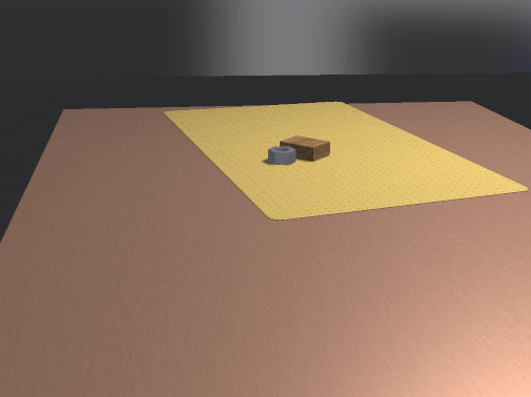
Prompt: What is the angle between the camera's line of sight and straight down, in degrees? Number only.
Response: 71

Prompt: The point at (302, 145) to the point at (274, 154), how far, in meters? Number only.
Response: 0.055

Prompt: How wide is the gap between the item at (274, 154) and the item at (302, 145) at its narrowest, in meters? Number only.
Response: 0.008

